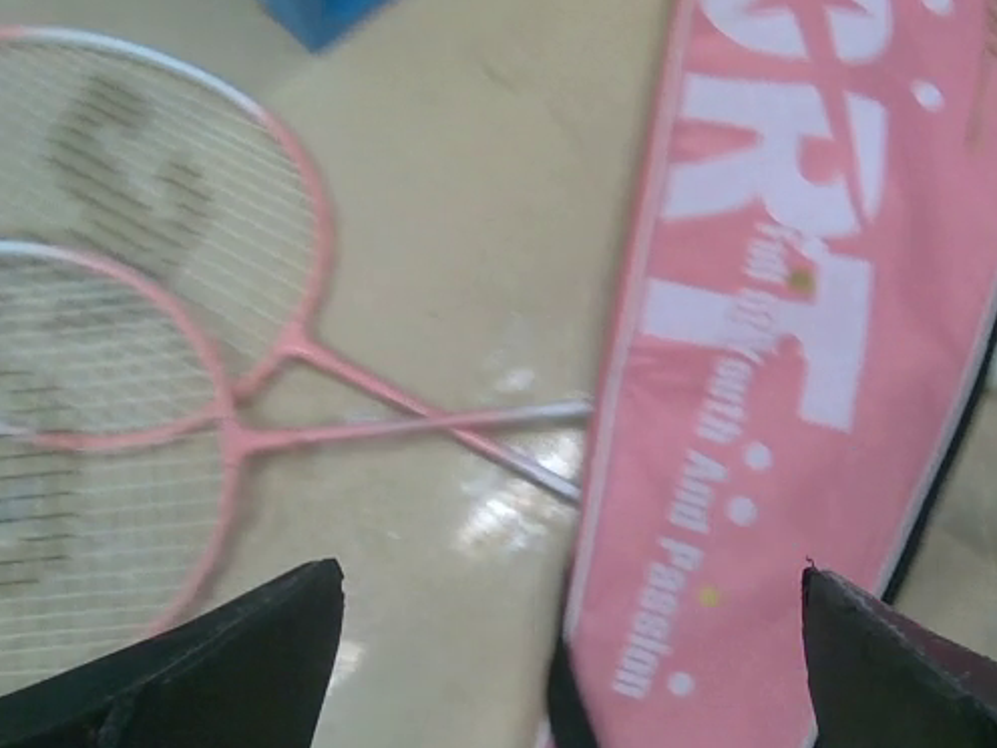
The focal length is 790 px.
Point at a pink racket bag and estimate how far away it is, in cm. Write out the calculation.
Location: (861, 123)
Opposite edges: (599, 391), (952, 461)
Size in the image = sqrt((952 - 599)**2 + (461 - 391)**2) = 360 px
Real size ~ 16.0 cm
Depth = focal length * real size / size in the image = 790 * 16.0 / 360 = 35.1 cm
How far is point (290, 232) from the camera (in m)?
0.373
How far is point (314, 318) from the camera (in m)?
0.370
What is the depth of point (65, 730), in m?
0.074
